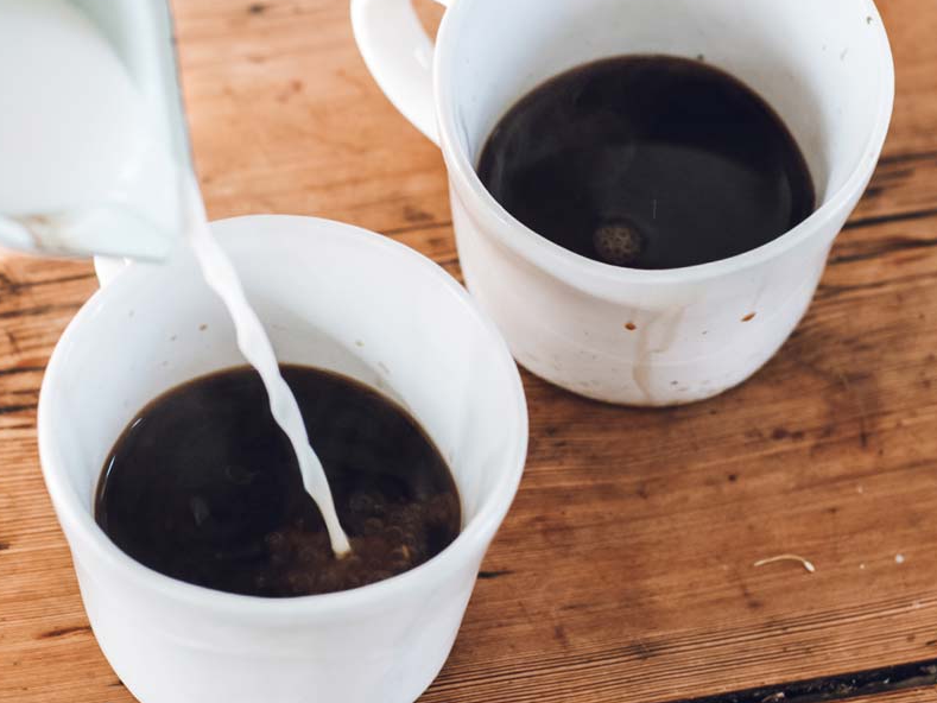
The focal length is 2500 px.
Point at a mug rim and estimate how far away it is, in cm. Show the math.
Pixel: (287, 605)
Edge pixels: (49, 491), (526, 430)
Size in pixels = sqrt((526 - 49)**2 + (491 - 430)**2) = 481 px
Real size ~ 8.2 cm
Distance from the camera = focal length * real size / size in pixels = 2500 * 8.2 / 481 = 42.6 cm
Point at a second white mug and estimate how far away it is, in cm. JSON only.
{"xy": [631, 11], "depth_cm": 52.9}
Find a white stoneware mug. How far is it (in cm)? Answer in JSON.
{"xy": [305, 323], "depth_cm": 48.7}
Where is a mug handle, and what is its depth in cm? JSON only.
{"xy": [399, 20], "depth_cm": 52.2}
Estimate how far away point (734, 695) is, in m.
0.487
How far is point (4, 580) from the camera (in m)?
0.499
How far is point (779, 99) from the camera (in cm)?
52.6
